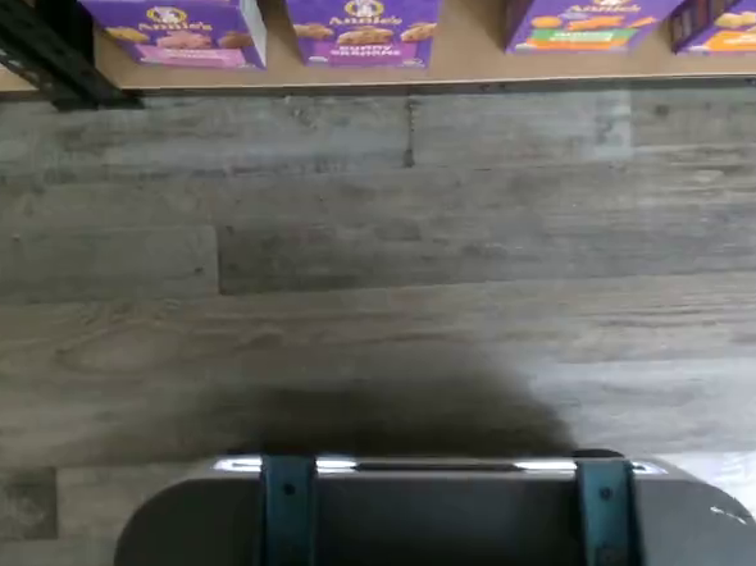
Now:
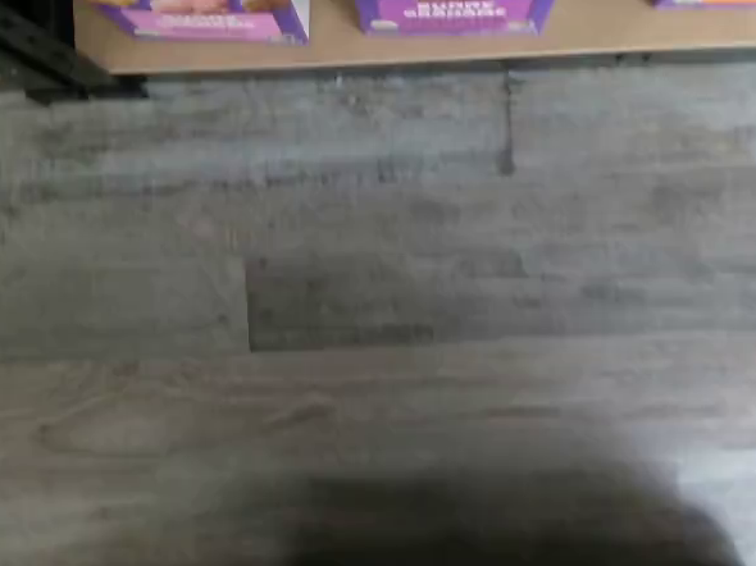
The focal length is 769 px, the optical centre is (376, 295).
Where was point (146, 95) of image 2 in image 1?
[143, 106]
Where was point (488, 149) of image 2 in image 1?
[396, 149]
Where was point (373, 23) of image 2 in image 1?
[311, 58]
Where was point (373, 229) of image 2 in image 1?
[311, 206]
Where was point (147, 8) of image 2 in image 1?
[154, 44]
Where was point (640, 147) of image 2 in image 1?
[502, 149]
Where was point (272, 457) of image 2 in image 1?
[235, 373]
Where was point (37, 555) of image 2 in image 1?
[53, 449]
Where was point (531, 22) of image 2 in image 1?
[419, 60]
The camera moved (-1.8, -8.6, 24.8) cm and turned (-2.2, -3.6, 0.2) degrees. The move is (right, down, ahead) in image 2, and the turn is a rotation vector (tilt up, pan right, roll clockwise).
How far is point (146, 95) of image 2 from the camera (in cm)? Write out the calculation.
Match in image 1: (143, 106)
Lens distortion: small
Corrected for the turn = (143, 106) rotated by (2.2, 3.6, -0.2) degrees = (192, 79)
Disparity in x = 192 - 146 = 46 px
Pixels from centre = 192 - 376 = -184 px
Depth = (focal length * move right - pixels from centre * move ahead) / disparity = (769 * (-1.8) - (-184) * 24.8) / 46 = (-1384.2 - (-4563.2)) / 46 = 3179 / 46 = 69.1 cm
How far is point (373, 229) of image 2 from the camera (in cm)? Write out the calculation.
Match in image 1: (311, 206)
Lens distortion: small
Corrected for the turn = (311, 206) rotated by (2.2, 3.6, -0.2) degrees = (359, 176)
Disparity in y = 176 - 229 = -53 px
Pixels from centre = 176 - 295 = -119 px
Depth = (focal length * move down - pixels from centre * move ahead) / disparity = (769 * (-8.6) - (-119) * 24.8) / (-53) = (-6613.4 - (-2951.2)) / (-53) = -3662.2 / (-53) = 69.1 cm
